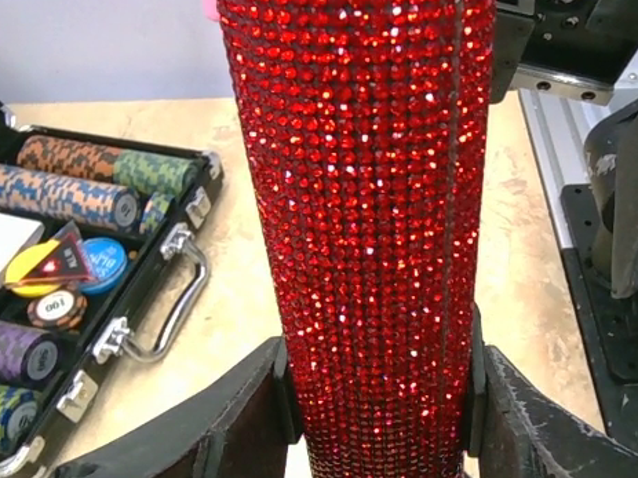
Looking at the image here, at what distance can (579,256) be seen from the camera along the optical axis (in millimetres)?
470

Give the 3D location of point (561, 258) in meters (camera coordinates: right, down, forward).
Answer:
(0.206, 0.016, 0.479)

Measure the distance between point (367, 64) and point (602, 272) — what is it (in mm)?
427

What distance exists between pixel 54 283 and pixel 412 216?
0.462 m

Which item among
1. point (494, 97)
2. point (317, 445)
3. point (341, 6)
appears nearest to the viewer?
point (341, 6)

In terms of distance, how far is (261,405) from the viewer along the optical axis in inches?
4.53

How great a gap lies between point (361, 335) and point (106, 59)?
67.0 cm

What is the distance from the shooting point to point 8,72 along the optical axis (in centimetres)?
71.9

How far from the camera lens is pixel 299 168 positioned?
8.7 cm

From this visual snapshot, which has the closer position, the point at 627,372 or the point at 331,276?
the point at 331,276

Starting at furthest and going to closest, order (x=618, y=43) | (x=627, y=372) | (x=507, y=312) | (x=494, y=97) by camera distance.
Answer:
(x=507, y=312) → (x=627, y=372) → (x=494, y=97) → (x=618, y=43)

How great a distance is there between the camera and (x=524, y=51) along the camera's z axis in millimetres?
234

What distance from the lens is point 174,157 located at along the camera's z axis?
1.806 ft

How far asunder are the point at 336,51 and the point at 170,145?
1.714 feet

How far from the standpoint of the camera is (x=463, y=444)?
0.417ft

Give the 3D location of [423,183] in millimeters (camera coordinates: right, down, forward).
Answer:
(15, -8, 86)

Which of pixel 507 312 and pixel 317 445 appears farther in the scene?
pixel 507 312

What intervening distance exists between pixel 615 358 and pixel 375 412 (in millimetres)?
358

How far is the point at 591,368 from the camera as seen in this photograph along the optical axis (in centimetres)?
40.7

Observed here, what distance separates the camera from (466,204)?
93 mm

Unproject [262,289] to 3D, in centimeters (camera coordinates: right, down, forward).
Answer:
(-4.4, 4.2, 49.8)

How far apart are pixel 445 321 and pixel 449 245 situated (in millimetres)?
16

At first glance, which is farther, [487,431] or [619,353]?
[619,353]
